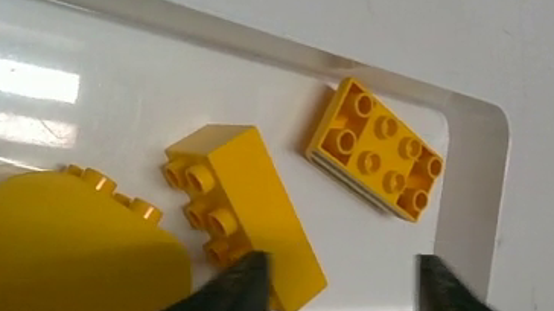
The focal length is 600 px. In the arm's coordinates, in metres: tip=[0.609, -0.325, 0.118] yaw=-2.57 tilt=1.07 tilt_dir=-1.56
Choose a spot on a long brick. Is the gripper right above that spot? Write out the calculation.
Long brick: pixel (247, 217)
Going straight down, the gripper lands at: (186, 239)
Offset right in the picture ≈ 0.005 m
Offset up in the picture ≈ 0.009 m
Picture right, in the arm's axes = (cos(yaw), sin(yaw)) = (cos(-2.57), sin(-2.57)) = (-0.841, -0.541)
Picture up, in the arm's axes = (-sin(yaw), cos(yaw)) = (0.541, -0.841)
Move = offset right · picture right + offset up · picture up = 0.005 · (-0.841, -0.541) + 0.009 · (0.541, -0.841) = (0.001, -0.010) m
Goal = tip + move = (0.609, -0.325) + (0.001, -0.010) = (0.610, -0.335) m
Distance to move = √(0.001² + (-0.010)²) = 0.010 m
Lined up (within 0.02 m)? 0.010 < 0.02, so yes
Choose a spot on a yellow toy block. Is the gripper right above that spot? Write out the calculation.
Yellow toy block: pixel (373, 148)
Going straight down, the gripper lands at: (186, 239)
Offset right in the picture ≈ 0.068 m
Offset up in the picture ≈ 0.032 m
Picture right, in the arm's axes = (cos(yaw), sin(yaw)) = (cos(-2.57), sin(-2.57)) = (-0.841, -0.541)
Picture up, in the arm's axes = (-sin(yaw), cos(yaw)) = (0.541, -0.841)
Move = offset right · picture right + offset up · picture up = 0.068 · (-0.841, -0.541) + 0.032 · (0.541, -0.841) = (-0.040, -0.064) m
Goal = tip + move = (0.609, -0.325) + (-0.040, -0.064) = (0.569, -0.389) m
Distance to move = √((-0.040)² + (-0.064)²) = 0.075 m
Lined up (within 0.02 m)? 0.075 ≥ 0.02, so no
